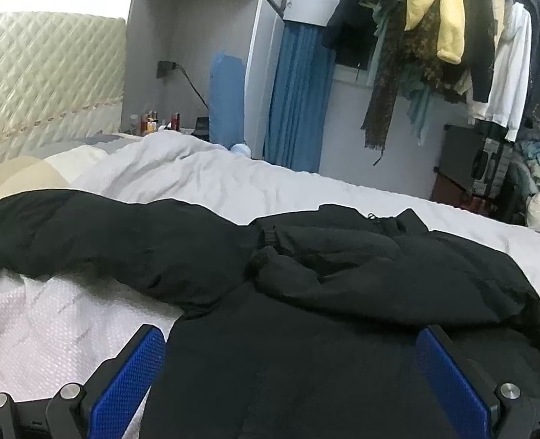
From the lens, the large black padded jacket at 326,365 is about 262 mm away.
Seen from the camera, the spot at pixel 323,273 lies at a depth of 352 mm.
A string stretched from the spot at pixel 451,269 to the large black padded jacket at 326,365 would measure 203 mm.
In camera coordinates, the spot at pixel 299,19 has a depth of 1731 mm.
